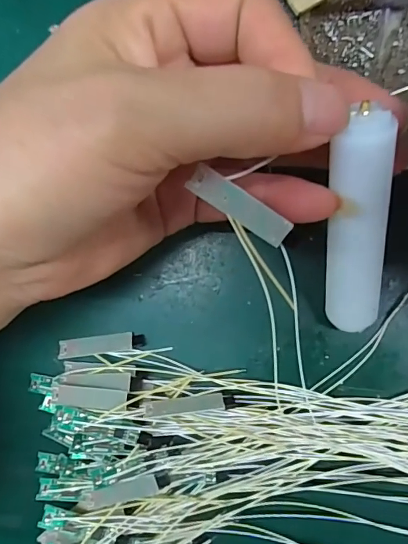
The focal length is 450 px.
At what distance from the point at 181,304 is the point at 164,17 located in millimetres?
111

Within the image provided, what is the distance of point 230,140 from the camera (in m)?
0.101

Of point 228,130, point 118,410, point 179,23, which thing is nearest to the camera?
point 228,130

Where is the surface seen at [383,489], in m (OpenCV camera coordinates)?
(0.073, 0.088, 0.180)

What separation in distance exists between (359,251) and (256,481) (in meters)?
0.105

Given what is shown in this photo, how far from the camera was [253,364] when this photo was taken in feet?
0.635

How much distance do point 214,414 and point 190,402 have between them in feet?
0.036

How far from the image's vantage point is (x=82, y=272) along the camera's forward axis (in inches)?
5.43

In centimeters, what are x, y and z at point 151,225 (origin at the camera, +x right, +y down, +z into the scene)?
(-1.8, -1.6, 15.1)

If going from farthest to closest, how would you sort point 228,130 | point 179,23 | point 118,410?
point 118,410 > point 179,23 > point 228,130

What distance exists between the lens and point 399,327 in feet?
0.615

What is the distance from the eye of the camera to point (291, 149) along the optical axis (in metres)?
0.109

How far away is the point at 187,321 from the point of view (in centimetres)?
19.4

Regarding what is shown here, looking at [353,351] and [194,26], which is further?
[353,351]

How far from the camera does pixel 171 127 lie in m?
0.095

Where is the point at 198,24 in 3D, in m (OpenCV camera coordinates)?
(-0.001, -0.069, 0.123)

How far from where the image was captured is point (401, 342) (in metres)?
0.187

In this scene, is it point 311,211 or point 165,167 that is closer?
point 165,167

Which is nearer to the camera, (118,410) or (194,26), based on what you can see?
(194,26)

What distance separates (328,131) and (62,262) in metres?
0.082

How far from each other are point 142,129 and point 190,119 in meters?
0.011
